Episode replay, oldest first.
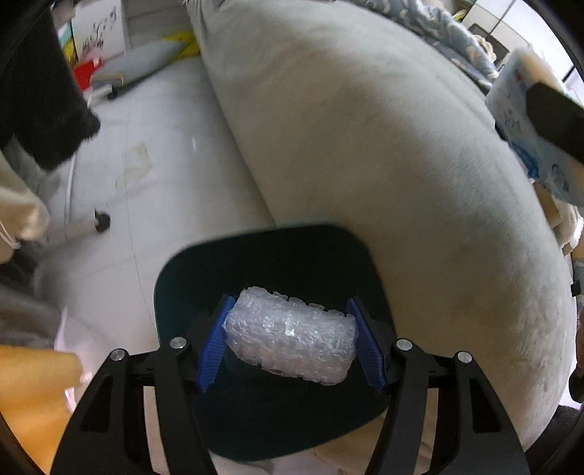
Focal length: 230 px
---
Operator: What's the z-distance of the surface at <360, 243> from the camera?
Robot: 222 mm
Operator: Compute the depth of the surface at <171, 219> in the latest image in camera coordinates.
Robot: 474 mm
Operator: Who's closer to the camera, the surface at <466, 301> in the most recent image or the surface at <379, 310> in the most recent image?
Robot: the surface at <466, 301> in the most recent image
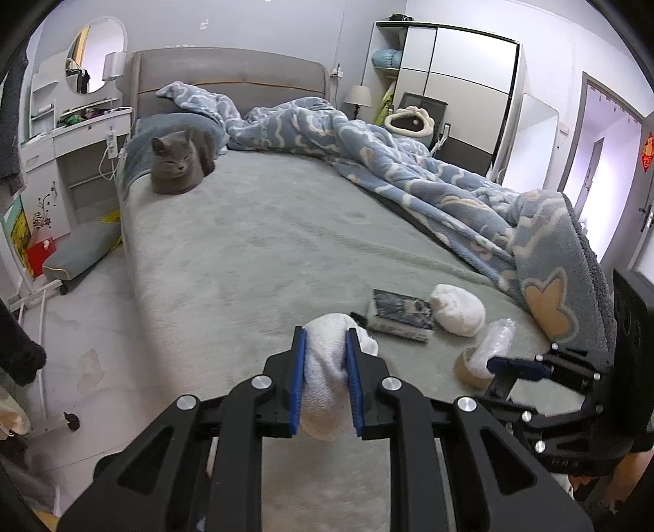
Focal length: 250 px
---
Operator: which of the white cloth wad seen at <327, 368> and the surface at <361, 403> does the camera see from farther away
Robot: the white cloth wad seen at <327, 368>
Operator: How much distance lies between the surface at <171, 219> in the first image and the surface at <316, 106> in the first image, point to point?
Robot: 415 mm
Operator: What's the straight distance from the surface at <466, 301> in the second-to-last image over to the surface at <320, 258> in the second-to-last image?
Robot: 157 mm
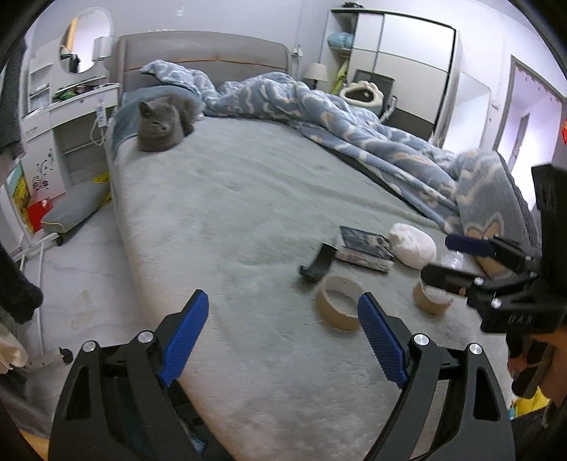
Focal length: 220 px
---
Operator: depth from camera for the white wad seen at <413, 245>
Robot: 243 mm
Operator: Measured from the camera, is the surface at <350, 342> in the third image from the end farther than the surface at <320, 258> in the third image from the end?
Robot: no
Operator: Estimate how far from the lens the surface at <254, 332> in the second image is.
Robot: 238 mm
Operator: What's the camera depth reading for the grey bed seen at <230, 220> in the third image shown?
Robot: 285 mm
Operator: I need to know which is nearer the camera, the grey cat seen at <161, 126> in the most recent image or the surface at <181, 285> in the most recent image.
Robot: the surface at <181, 285> in the most recent image
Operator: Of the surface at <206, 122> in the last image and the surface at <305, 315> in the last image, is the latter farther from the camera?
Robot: no
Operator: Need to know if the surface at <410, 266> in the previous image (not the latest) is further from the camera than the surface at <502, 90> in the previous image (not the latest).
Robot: no
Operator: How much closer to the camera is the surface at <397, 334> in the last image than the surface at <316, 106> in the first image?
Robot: 142 mm
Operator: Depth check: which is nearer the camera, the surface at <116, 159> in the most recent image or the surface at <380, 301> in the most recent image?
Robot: the surface at <380, 301> in the most recent image
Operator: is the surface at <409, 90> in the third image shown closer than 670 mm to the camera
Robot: no
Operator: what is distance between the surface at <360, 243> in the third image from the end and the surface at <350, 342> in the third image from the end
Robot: 145 mm
